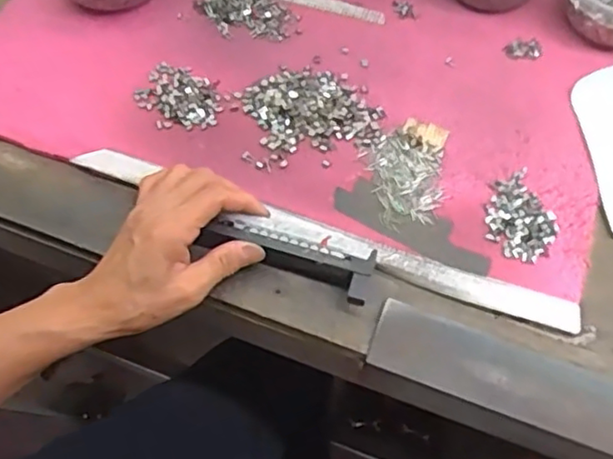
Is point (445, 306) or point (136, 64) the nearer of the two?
point (445, 306)

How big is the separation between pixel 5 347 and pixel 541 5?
519mm

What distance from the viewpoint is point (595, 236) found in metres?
0.48

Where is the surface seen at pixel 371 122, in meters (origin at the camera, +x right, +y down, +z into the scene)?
(0.052, -0.085, 0.520)

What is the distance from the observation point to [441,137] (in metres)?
0.52

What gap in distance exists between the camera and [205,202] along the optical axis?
432mm

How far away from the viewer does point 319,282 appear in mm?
464

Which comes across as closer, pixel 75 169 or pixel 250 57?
pixel 75 169

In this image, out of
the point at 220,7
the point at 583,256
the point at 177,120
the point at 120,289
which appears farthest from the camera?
the point at 220,7

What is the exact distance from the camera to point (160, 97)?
0.53 m

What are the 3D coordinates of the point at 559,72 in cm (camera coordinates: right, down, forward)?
(21.5, -13.4, 55.0)

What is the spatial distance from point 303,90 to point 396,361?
22.8cm

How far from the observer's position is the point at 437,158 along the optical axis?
503mm

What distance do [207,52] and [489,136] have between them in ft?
0.80

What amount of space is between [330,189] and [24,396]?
2.837 feet

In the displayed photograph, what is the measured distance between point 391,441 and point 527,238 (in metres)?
0.64

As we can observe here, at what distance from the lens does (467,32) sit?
575 millimetres

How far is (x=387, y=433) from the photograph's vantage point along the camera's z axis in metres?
1.04

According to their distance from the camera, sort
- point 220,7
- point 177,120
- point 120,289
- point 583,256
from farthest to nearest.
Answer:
point 220,7 → point 177,120 → point 583,256 → point 120,289

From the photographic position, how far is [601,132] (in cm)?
51.6

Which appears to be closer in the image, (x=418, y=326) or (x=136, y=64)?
(x=418, y=326)

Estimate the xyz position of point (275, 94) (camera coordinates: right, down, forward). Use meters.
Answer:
(-0.025, -0.109, 0.525)

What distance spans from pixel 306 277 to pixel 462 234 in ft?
0.38
